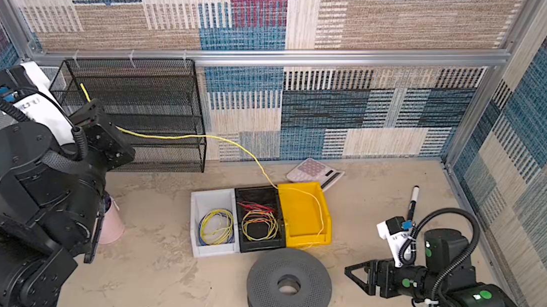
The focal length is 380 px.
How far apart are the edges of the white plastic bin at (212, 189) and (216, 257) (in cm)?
19.8
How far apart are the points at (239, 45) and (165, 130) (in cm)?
36.3
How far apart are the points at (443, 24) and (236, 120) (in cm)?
59.9
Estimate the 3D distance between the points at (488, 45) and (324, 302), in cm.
78.8
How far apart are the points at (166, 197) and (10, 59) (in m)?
0.517
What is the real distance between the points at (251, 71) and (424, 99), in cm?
52.0
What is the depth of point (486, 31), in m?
0.957
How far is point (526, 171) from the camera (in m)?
0.935
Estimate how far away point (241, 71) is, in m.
1.035
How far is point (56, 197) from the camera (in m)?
0.334
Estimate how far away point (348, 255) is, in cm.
101.2
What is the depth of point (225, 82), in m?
1.059
